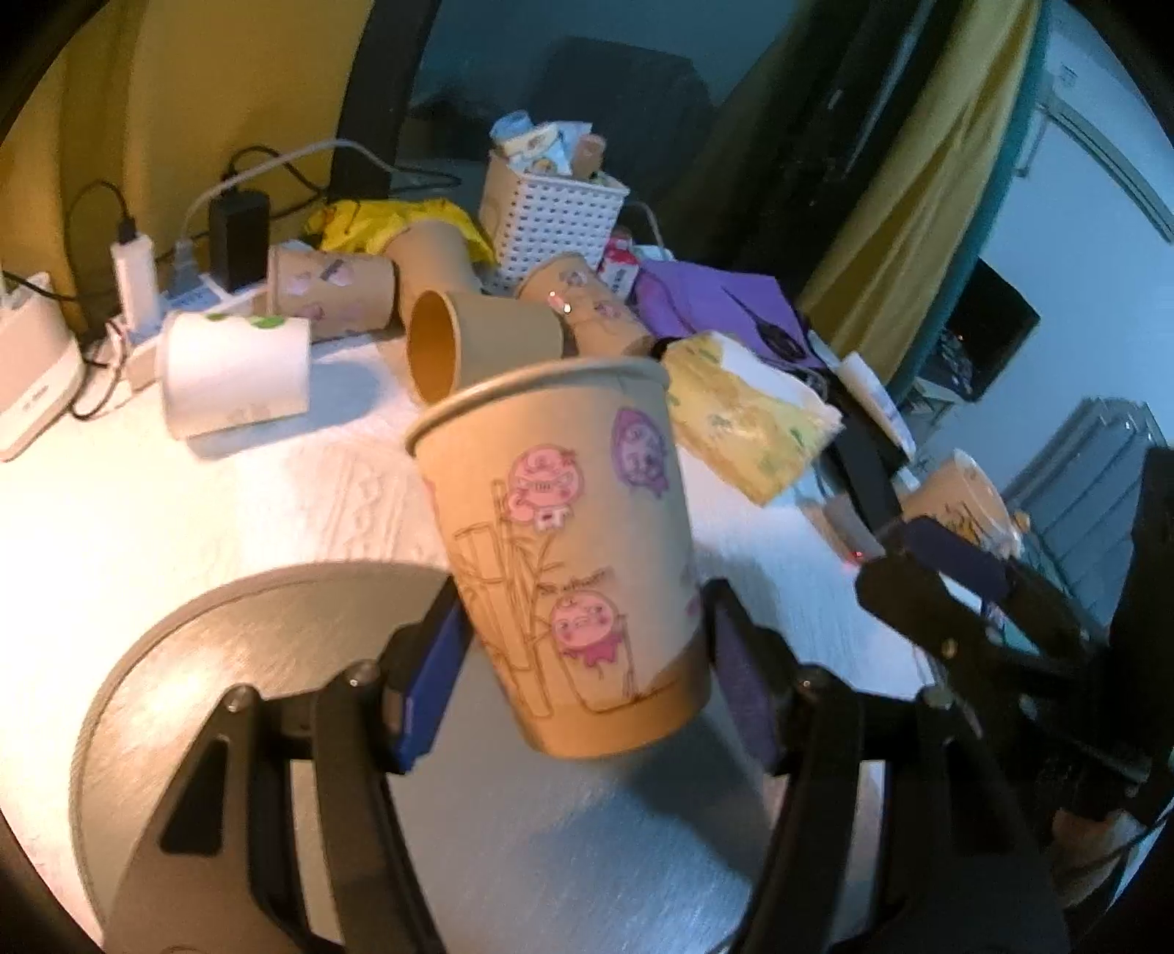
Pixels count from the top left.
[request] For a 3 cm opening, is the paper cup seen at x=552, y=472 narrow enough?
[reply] No.
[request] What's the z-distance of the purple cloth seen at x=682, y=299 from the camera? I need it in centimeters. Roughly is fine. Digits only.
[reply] 39
